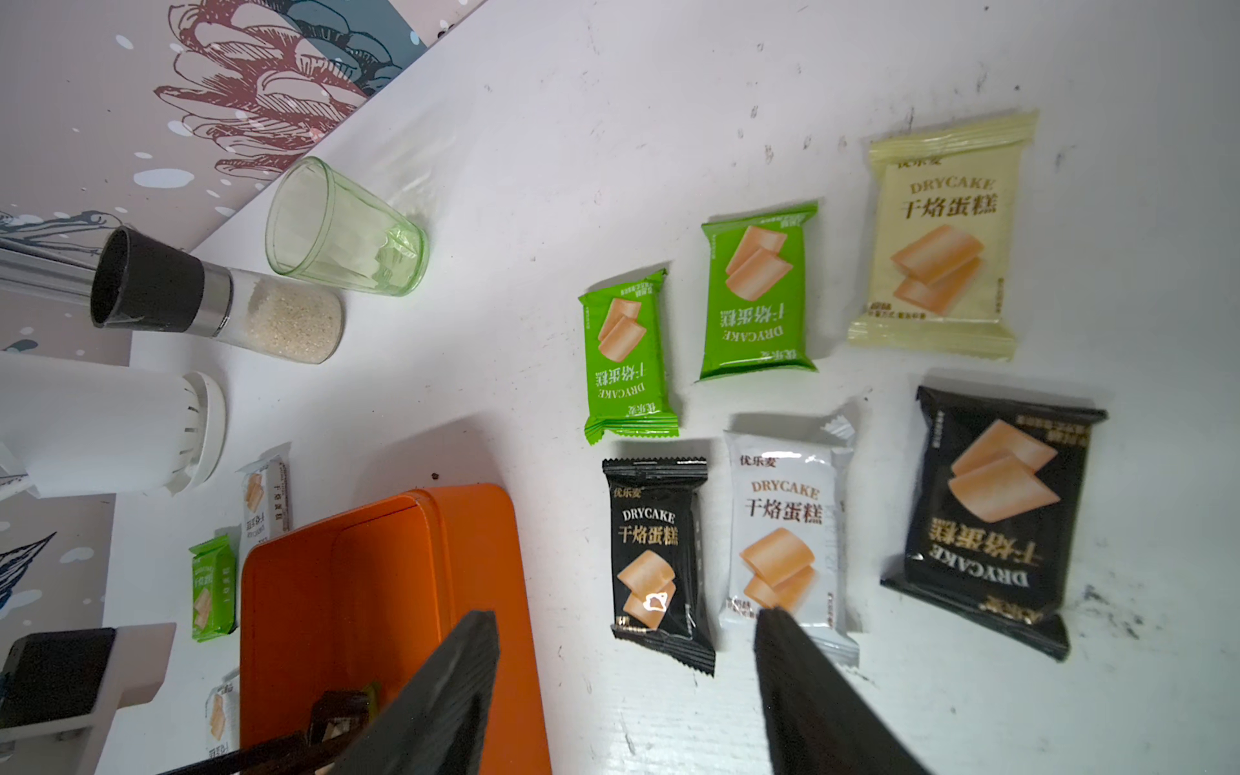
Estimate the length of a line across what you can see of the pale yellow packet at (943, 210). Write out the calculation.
Physical size: about 8.4 cm
Edges: (931, 349), (951, 127)
Size in pixels = sqrt((951 - 931)^2 + (349 - 127)^2) = 223 px
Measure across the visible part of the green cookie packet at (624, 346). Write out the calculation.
Physical size: about 7.6 cm
Edges: (620, 284), (632, 436)
Size in pixels = sqrt((632 - 620)^2 + (436 - 284)^2) = 152 px
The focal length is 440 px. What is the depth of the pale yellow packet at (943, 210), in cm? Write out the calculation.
Distance = focal length * physical size / size in pixels = 440 * 8.4 / 223 = 16.6 cm
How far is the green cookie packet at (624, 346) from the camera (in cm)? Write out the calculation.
Distance = focal length * physical size / size in pixels = 440 * 7.6 / 152 = 22.0 cm
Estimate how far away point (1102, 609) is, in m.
0.147
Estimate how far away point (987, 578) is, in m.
0.150
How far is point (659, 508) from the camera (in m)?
0.206
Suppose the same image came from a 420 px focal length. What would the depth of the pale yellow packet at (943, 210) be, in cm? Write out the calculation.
Distance = focal length * physical size / size in pixels = 420 * 8.4 / 223 = 15.8 cm
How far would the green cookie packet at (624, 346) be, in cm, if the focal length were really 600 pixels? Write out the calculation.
Distance = focal length * physical size / size in pixels = 600 * 7.6 / 152 = 30.0 cm
